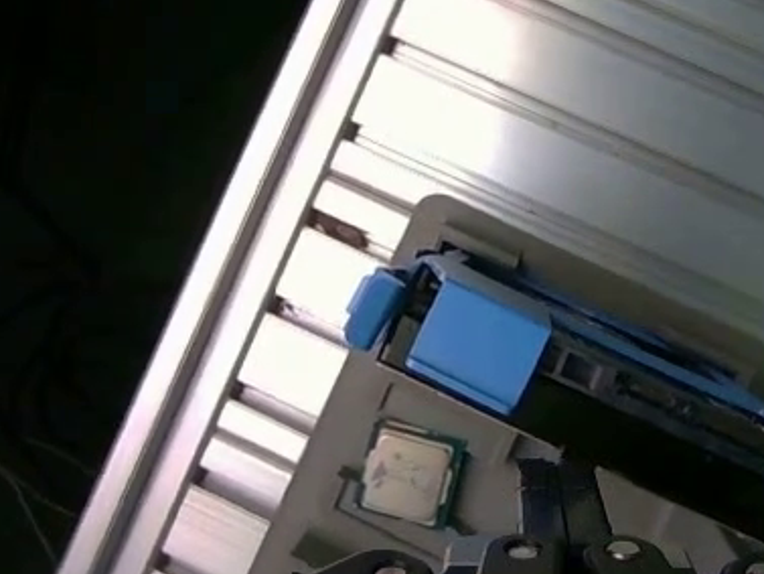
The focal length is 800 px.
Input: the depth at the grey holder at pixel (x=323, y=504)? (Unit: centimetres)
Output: That's 32.0 centimetres.
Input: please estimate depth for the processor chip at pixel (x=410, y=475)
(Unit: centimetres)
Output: Maybe 31.1 centimetres.
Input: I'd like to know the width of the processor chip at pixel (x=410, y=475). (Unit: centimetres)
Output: That'd be about 3.7 centimetres.
